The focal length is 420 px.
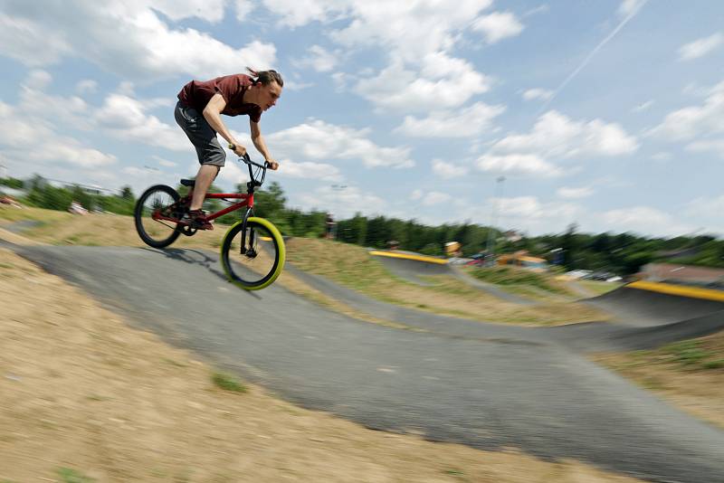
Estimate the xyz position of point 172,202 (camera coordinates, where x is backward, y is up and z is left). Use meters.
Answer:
(-5.55, 0.52, 2.53)

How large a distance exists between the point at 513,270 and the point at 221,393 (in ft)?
50.0

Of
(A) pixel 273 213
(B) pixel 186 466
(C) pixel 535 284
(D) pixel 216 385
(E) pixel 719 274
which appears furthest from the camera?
(A) pixel 273 213

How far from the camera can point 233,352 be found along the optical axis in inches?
136

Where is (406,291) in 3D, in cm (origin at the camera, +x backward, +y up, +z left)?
(-1076, -130, -116)

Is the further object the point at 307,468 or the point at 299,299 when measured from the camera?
the point at 299,299

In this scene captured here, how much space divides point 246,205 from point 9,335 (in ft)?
10.5

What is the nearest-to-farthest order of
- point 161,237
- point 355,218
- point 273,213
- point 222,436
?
point 222,436 < point 161,237 < point 273,213 < point 355,218

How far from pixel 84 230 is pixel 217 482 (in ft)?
31.9

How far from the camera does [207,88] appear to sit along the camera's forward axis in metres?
4.89

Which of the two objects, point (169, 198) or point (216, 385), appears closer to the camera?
point (216, 385)

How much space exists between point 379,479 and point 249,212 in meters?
3.99

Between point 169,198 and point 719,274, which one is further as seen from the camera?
point 719,274

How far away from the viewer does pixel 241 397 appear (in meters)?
2.63

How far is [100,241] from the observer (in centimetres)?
858

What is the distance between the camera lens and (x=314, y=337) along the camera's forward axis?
14.2ft

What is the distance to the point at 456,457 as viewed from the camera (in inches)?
88.2

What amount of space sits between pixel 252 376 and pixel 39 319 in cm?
140

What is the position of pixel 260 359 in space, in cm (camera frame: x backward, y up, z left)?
(-343, -97, 84)

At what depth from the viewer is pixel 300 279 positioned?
8641mm

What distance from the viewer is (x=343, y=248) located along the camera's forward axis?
44.0 ft

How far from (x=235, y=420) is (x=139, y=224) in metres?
4.58

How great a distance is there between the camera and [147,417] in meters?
2.02
